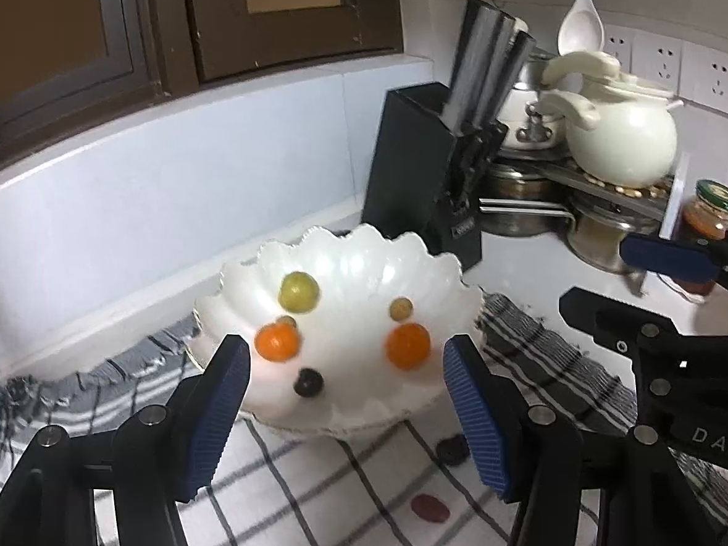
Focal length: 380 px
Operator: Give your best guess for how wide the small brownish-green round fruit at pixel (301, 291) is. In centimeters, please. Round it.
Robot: about 5 centimetres
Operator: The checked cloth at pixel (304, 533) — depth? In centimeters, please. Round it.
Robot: about 23 centimetres
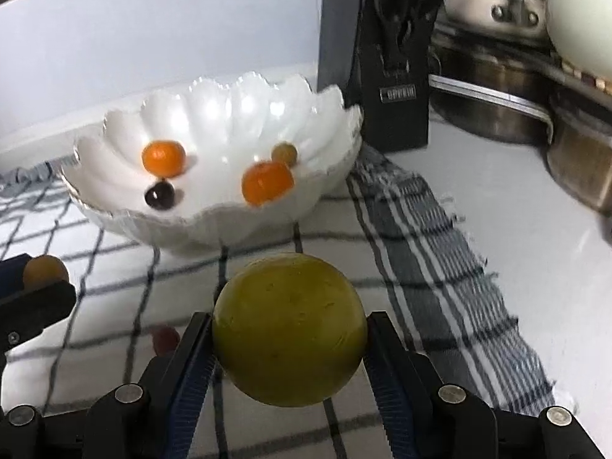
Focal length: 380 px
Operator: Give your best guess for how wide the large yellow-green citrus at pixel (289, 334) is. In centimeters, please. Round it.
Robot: about 4 centimetres
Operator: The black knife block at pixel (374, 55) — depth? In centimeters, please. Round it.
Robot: about 35 centimetres
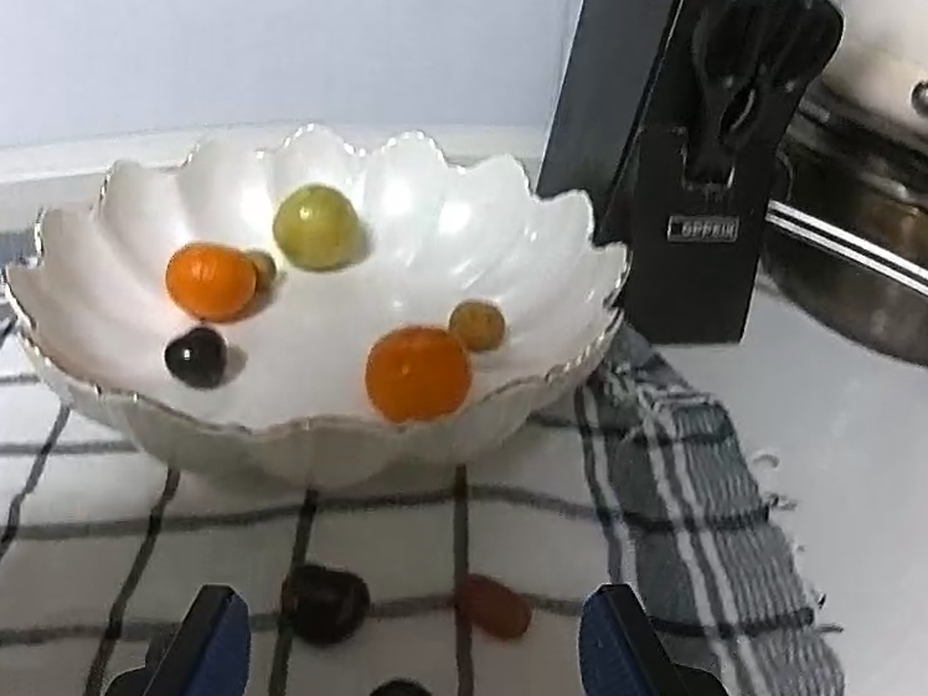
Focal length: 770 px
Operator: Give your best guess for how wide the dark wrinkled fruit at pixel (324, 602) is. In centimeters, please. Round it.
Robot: about 3 centimetres
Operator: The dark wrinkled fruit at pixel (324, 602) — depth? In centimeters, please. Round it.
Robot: about 24 centimetres
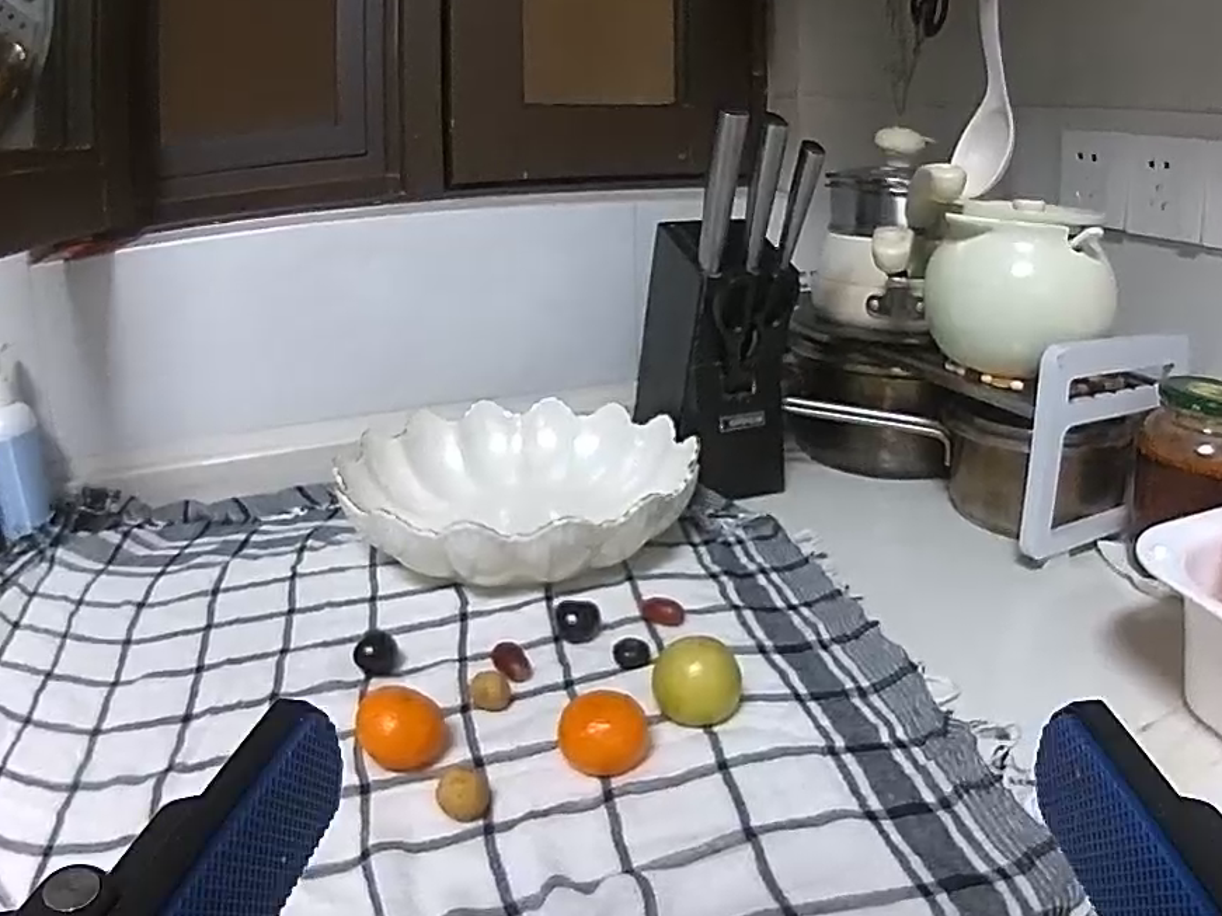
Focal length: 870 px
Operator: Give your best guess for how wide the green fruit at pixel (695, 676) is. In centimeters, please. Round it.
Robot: about 5 centimetres
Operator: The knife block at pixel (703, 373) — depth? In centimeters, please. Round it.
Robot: about 71 centimetres
